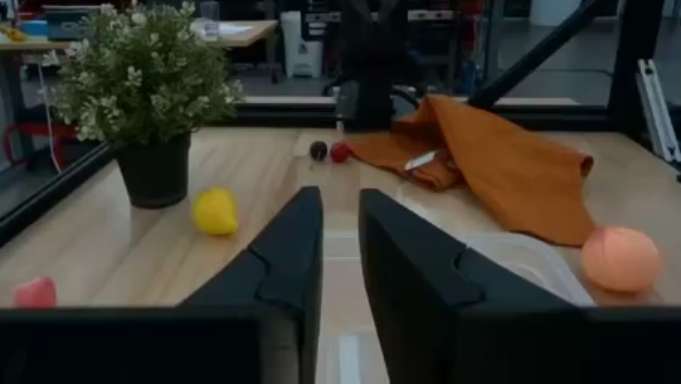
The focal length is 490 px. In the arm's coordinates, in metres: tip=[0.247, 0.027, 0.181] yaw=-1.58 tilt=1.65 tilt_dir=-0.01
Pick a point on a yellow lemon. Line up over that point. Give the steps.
Yellow lemon: pixel (212, 209)
Spot straight below the gripper: below the image
Error right in the image ~ -0.094 m
Error up in the image ~ 0.326 m
Image right, in the arm's axes = (cos(yaw), sin(yaw)) = (cos(-1.58), sin(-1.58)) = (-0.009, -1.000)
Image up, in the arm's axes = (-sin(yaw), cos(yaw)) = (1.000, -0.009)
Move = error right * image right + error up * image up = -0.094 * (-0.009, -1.000) + 0.326 * (1.000, -0.009) = (0.327, 0.091) m
Target = tip + move = (0.247, 0.027) + (0.327, 0.091) = (0.574, 0.118) m
Length of the move = sqrt(0.327**2 + 0.091**2) = 0.339 m
Lined up already (within 0.02 m)? 0.339 >= 0.02, so no
